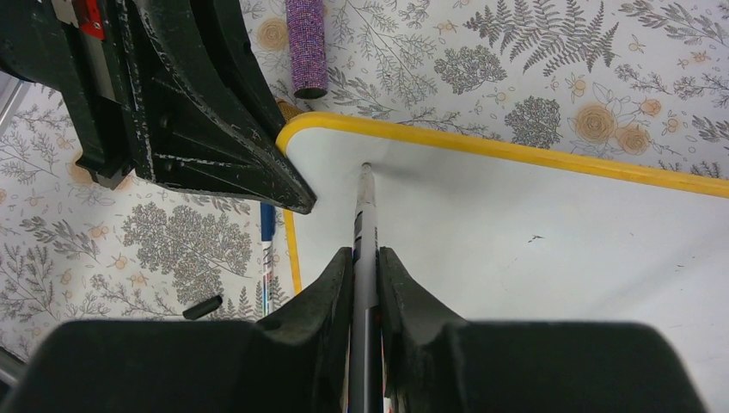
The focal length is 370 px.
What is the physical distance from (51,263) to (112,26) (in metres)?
0.43

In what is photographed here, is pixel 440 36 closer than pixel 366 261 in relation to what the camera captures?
No

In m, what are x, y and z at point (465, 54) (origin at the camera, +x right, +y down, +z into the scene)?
(0.104, -0.167, 0.397)

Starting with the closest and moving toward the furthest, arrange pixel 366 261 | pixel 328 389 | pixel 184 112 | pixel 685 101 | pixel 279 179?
pixel 328 389 < pixel 366 261 < pixel 184 112 < pixel 279 179 < pixel 685 101

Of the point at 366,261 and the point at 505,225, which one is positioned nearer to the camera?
the point at 366,261

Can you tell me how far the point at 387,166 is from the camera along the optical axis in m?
0.18

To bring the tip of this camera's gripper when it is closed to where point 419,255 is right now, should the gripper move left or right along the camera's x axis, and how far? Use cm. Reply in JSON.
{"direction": "right", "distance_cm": 3.1}

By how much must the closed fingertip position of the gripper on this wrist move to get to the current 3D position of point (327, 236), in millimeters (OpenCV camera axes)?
(-23, -3, 74)

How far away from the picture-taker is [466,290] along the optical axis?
23.6 cm

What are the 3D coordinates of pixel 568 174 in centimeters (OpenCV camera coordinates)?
(8.7, -1.6, 16.1)

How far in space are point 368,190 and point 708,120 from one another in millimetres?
406

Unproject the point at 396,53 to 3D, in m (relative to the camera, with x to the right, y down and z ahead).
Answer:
(0.031, -0.171, 0.404)

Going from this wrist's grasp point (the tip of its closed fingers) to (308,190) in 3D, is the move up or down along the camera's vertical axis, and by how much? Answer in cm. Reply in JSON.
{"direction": "up", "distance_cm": 2.9}

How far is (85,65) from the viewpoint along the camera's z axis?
0.13 meters

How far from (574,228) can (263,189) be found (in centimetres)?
15.8

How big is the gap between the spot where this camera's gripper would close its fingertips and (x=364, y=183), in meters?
0.04

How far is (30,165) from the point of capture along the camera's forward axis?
1.429 feet

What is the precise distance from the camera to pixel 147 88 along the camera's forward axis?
0.460ft

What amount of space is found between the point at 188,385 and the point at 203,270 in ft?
1.35

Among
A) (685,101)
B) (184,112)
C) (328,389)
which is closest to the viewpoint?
(328,389)

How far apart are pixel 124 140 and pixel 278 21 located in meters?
0.31

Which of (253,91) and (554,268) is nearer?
(253,91)

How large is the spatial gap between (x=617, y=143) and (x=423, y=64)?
215mm

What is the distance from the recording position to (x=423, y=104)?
397 millimetres

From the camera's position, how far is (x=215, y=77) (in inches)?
5.86

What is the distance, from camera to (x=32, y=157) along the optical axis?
436mm

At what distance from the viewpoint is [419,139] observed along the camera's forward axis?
165 mm
